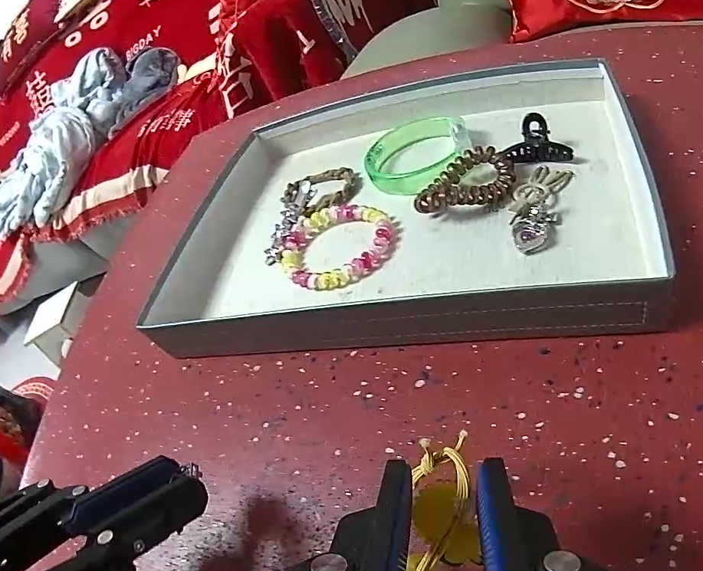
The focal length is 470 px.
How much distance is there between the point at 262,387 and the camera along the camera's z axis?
24.7 cm

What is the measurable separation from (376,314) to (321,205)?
0.129m

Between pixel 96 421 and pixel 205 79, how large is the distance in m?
1.050

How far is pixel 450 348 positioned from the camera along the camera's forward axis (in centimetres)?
21.1

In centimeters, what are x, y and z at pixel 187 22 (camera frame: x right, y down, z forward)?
(-57.9, -88.3, 133.5)

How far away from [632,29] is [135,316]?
52.5cm

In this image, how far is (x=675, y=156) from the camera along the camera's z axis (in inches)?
9.10

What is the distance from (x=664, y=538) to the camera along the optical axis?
11.9 centimetres

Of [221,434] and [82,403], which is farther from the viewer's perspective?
[82,403]

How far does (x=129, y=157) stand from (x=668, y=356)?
4.001 feet

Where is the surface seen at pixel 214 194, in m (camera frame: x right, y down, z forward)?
(-0.109, -0.073, 0.356)

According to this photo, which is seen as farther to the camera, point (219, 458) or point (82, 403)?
point (82, 403)

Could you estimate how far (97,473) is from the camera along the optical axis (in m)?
0.270

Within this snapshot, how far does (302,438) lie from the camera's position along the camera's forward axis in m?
0.215

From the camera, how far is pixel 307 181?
32.5 centimetres

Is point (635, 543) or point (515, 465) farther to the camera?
point (515, 465)

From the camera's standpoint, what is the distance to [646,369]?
0.163m

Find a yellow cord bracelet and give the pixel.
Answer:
[441,508]
